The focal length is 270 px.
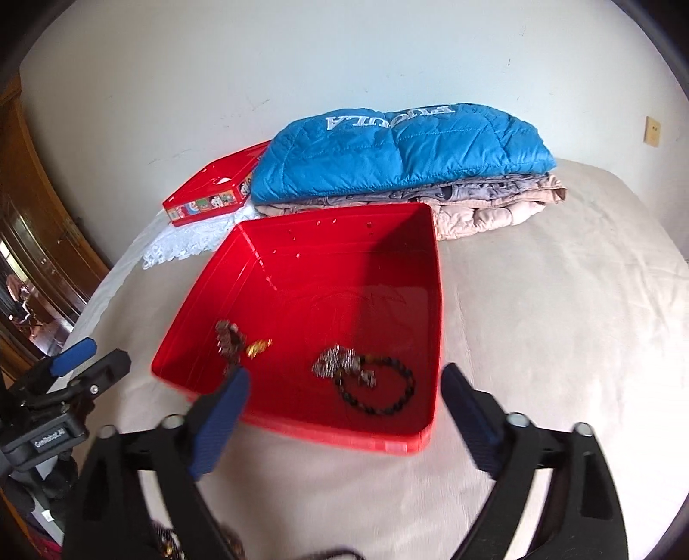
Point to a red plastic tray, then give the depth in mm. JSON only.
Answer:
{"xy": [344, 224], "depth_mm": 306}

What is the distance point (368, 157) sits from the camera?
1.065 ft

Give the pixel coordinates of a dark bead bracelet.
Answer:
[379,392]

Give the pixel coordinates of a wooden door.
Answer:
(38, 207)

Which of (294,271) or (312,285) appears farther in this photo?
(294,271)

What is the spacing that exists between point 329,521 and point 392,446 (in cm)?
8.8

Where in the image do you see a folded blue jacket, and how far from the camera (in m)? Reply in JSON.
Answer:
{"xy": [396, 151], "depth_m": 0.316}

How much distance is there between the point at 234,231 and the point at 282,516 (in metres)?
0.32

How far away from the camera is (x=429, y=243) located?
262mm

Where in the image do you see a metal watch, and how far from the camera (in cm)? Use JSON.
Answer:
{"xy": [228, 340], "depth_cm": 25.1}

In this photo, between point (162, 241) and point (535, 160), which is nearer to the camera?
point (535, 160)

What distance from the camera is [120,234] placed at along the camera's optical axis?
36.65 inches

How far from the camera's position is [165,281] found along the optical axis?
411mm

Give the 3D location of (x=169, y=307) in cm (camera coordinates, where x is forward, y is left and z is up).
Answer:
(35.6, 27.9, -2.2)

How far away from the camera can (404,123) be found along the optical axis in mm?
323

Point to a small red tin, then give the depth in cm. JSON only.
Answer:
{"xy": [211, 190], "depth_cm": 44.0}

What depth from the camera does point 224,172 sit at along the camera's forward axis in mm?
647

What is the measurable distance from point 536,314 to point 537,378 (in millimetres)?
70

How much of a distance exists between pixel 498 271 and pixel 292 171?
31.1 centimetres

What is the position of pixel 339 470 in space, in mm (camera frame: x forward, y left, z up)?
(173, 4, -137)

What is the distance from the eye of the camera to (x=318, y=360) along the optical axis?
0.24m

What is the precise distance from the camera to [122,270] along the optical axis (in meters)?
0.53

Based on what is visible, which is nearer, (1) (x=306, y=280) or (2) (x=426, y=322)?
(2) (x=426, y=322)
